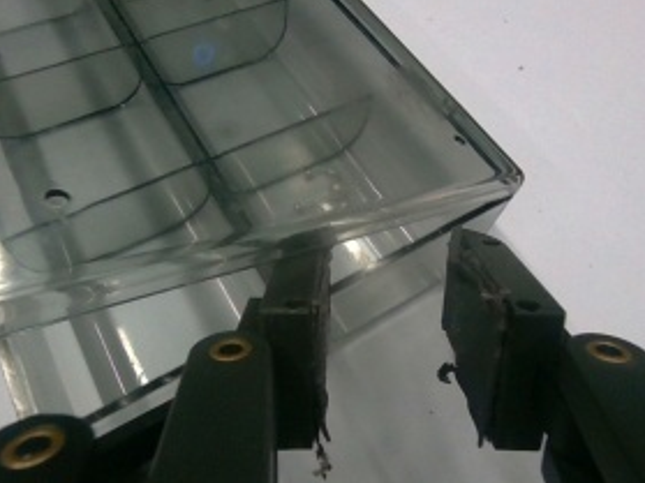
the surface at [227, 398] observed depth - 6.2 cm
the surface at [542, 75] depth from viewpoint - 22.2 cm
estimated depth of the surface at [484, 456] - 13.7 cm
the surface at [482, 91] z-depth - 21.3 cm
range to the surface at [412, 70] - 14.9 cm
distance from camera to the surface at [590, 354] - 6.8 cm
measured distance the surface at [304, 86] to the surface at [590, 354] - 16.2 cm
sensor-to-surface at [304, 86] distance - 20.3 cm
